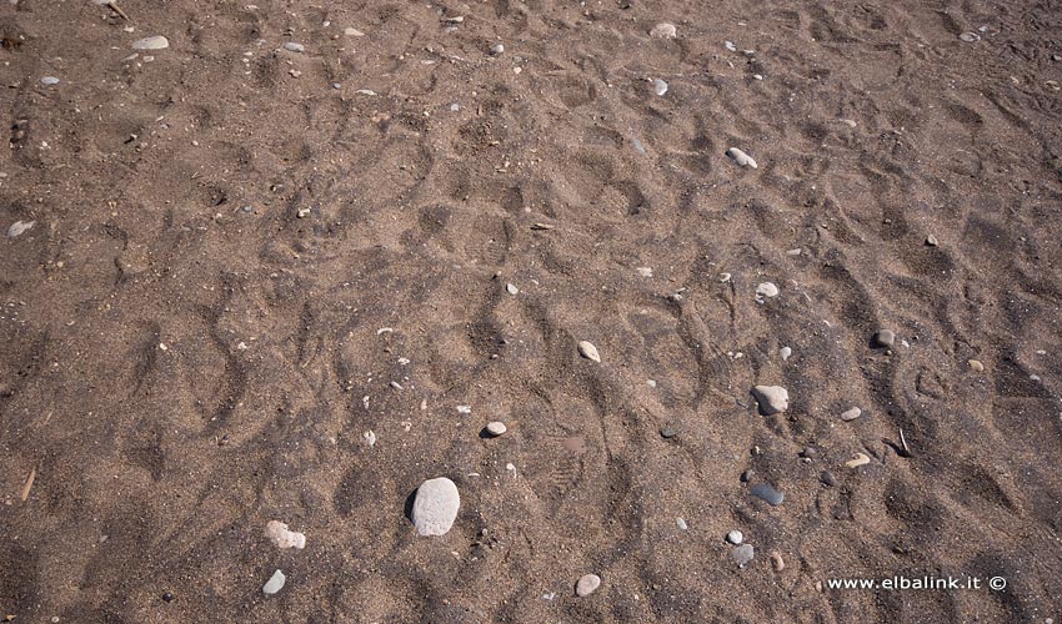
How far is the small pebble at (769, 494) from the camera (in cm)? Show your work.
Edge pixels: (751, 485), (782, 502)
Actual size: about 12.0 cm
Size in pixels = sqrt((782 - 751)^2 + (502 - 485)^2) = 35 px
Focal length: about 780 px
Distance = focal length * actual size / size in pixels = 780 * 12.0 / 35 = 267.4 cm
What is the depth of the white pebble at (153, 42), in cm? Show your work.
Edge pixels: (132, 45), (168, 41)
Actual size: about 19.6 cm
Size in pixels = sqrt((168 - 132)^2 + (45 - 41)^2) = 36 px
Distance = focal length * actual size / size in pixels = 780 * 19.6 / 36 = 424.7 cm
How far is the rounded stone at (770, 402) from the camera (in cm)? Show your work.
Edge pixels: (752, 393), (788, 393)
Actual size: about 13.7 cm
Size in pixels = 788 - 752 = 36 px
Distance = focal length * actual size / size in pixels = 780 * 13.7 / 36 = 296.8 cm
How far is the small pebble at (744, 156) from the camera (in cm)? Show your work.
Edge pixels: (727, 149), (757, 168)
Actual size: about 17.6 cm
Size in pixels = sqrt((757 - 727)^2 + (168 - 149)^2) = 36 px
Distance = focal length * actual size / size in pixels = 780 * 17.6 / 36 = 381.3 cm
